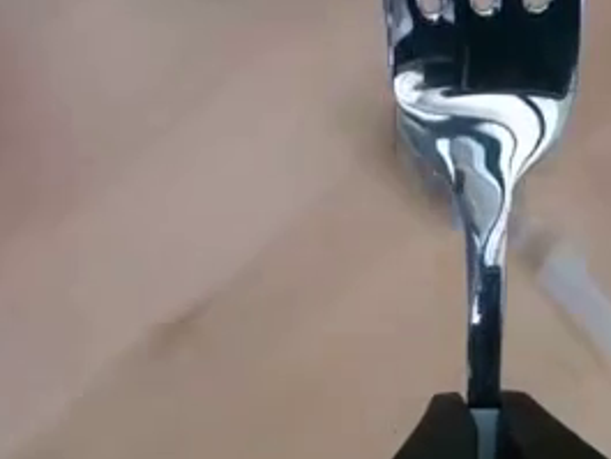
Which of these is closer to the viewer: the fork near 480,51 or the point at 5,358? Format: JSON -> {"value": "fork near 480,51"}
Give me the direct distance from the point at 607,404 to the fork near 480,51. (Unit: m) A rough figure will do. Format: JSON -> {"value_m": 0.19}
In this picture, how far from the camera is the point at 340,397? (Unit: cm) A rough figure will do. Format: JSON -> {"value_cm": 24}
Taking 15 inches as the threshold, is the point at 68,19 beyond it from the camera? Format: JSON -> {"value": false}
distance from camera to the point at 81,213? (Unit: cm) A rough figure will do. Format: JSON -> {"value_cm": 24}
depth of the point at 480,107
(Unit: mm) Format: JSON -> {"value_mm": 96}
